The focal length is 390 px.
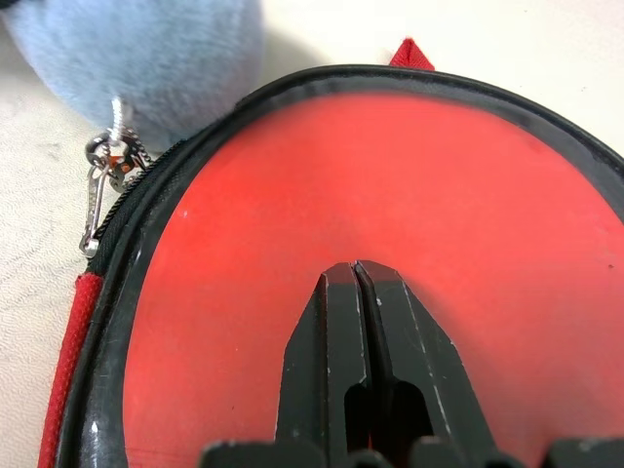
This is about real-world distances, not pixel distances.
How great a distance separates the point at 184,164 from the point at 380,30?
12.2 centimetres

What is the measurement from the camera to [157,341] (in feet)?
0.303

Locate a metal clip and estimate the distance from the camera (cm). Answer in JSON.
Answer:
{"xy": [101, 187], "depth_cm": 11.1}

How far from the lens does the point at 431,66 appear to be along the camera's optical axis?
168mm

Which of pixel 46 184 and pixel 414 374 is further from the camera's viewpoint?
pixel 46 184

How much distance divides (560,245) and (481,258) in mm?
26

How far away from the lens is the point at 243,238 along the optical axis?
0.106 meters

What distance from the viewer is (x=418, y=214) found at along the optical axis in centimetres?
11.4

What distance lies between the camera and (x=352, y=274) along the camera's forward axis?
0.090 metres

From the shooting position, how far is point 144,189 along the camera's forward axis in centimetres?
10.6

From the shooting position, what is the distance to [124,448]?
0.269ft

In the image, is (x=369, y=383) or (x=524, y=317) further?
(x=524, y=317)

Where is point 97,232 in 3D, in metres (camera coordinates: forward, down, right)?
(0.102, 0.000, -0.056)

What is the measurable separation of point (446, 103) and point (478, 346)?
84 millimetres

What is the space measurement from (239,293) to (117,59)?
0.218 ft

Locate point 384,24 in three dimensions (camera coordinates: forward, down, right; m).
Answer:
(0.179, -0.098, 0.036)

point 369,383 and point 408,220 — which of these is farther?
point 408,220

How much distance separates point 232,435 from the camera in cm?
8.4
